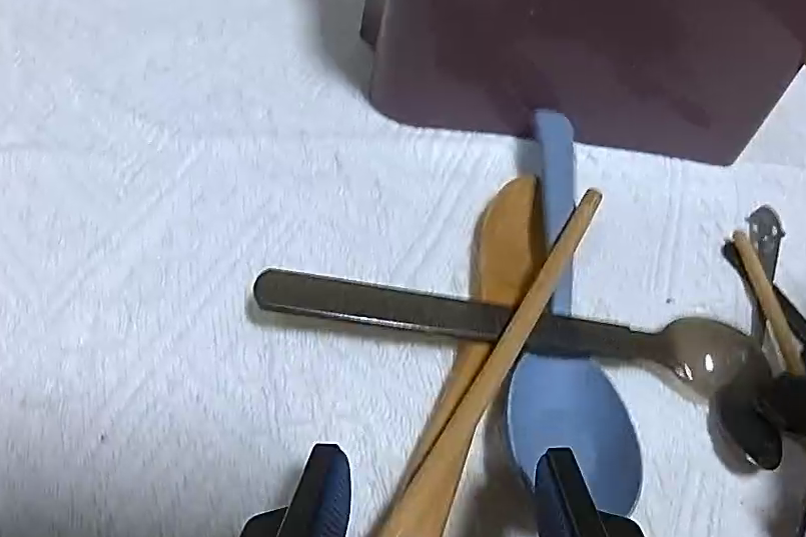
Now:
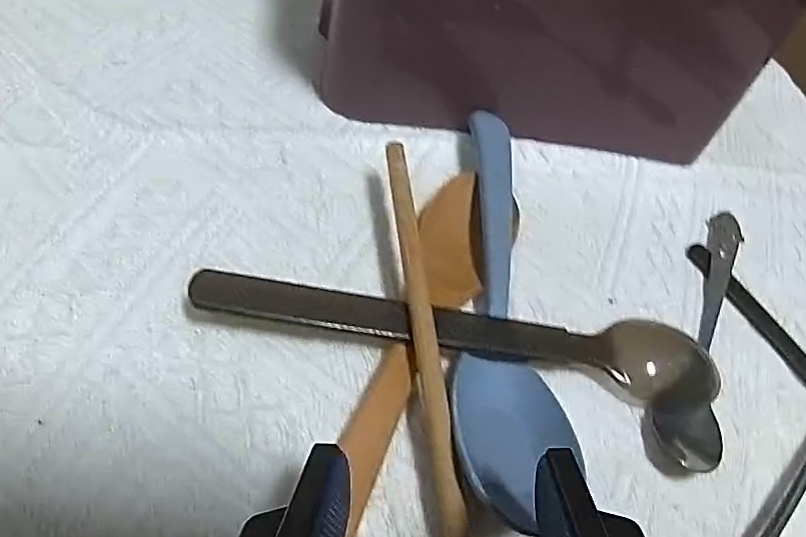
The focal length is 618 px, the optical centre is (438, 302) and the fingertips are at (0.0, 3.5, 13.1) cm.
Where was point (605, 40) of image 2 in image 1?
[646, 43]
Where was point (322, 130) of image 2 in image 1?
[375, 135]
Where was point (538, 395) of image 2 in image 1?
[598, 393]
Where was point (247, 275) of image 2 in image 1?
[317, 275]
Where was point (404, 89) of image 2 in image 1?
[454, 94]
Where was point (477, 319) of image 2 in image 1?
[541, 318]
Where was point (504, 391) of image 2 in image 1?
[563, 390]
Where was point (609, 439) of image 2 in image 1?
[677, 436]
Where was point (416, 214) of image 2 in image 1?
[476, 217]
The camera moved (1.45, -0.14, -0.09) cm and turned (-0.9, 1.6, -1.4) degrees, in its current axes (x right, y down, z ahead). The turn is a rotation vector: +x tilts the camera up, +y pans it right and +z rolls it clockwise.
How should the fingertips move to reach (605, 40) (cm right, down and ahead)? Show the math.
Match in image 1: (646, 43)
Lens distortion: too large to triangulate
Depth ≈ 20.6 cm
Right of the camera ≈ 6.1 cm
Down from the camera ≈ -9.6 cm
From the fingertips = (right, down, depth) - fingertips = (6.1, -9.6, 20.6) - (0.0, 3.5, 13.1) = (6.1, -13.1, 7.5) cm
Would the fingertips close on that exact spot? no
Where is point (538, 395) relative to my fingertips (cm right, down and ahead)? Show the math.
Match in image 1: (598, 393)
Lens distortion: too large to triangulate
Depth ≈ 16.9 cm
Right of the camera = (x - centre x) * depth / focal length = (538 - 438) * 16.9 / 618 = 2.7 cm
Down from the camera = (y - centre y) * depth / focal length = (395 - 302) * 16.9 / 618 = 2.5 cm
From the fingertips = (right, down, depth) - fingertips = (2.7, 2.5, 16.9) - (0.0, 3.5, 13.1) = (2.7, -1.0, 3.8) cm
Would the fingertips close on that exact spot? no
